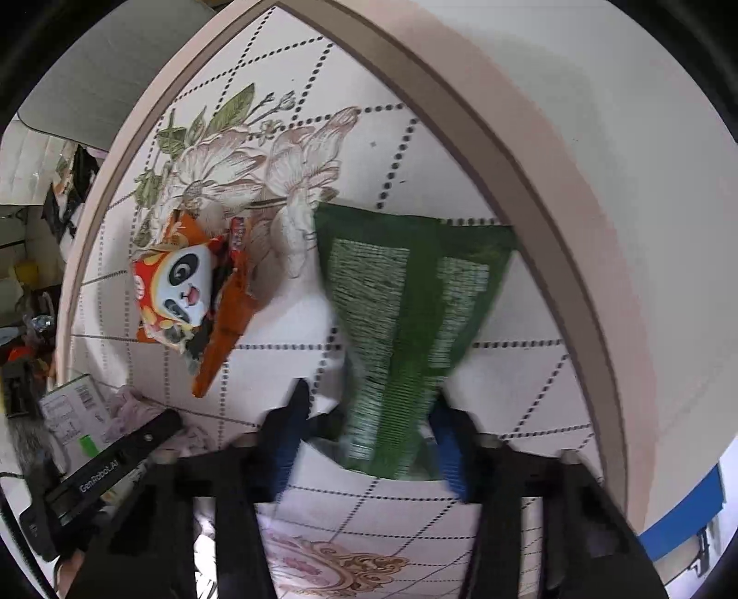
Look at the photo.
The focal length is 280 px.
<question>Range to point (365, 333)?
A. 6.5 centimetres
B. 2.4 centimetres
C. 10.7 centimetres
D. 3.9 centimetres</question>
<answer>C</answer>
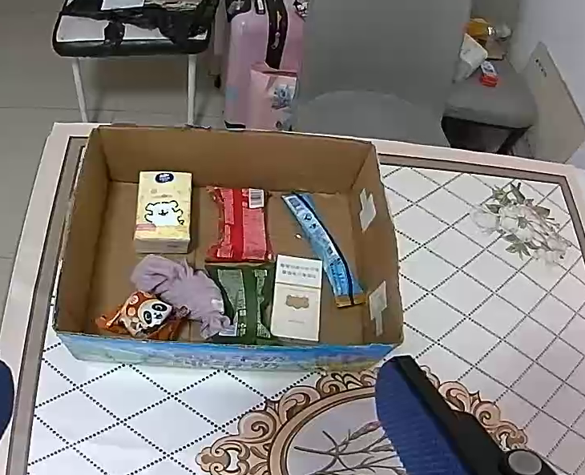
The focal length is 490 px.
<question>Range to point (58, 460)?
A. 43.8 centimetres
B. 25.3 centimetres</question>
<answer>A</answer>
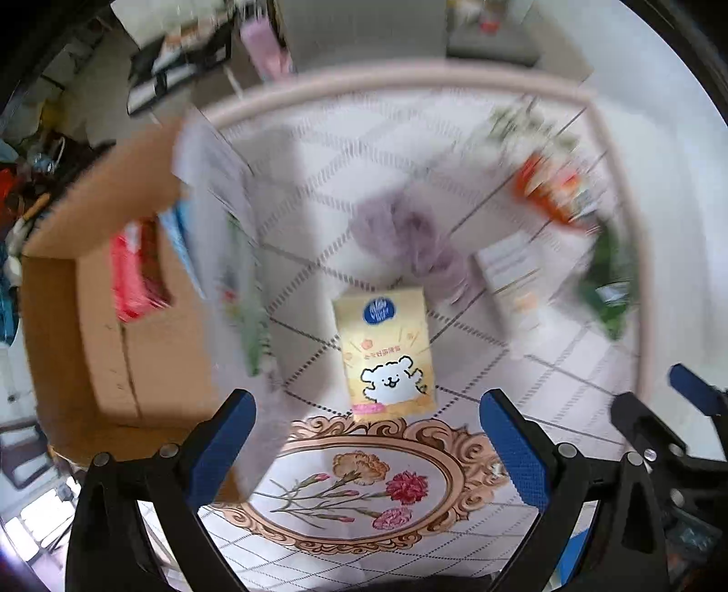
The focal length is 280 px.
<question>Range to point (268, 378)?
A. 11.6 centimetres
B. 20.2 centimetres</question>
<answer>B</answer>
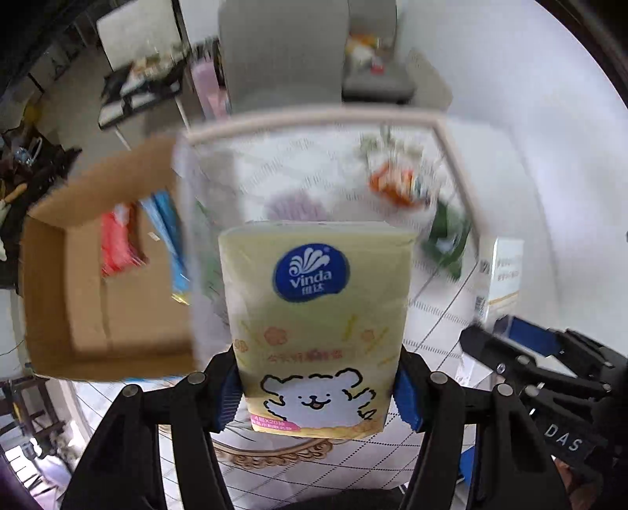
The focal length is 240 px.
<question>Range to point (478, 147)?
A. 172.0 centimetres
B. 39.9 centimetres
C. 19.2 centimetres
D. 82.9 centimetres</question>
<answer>B</answer>
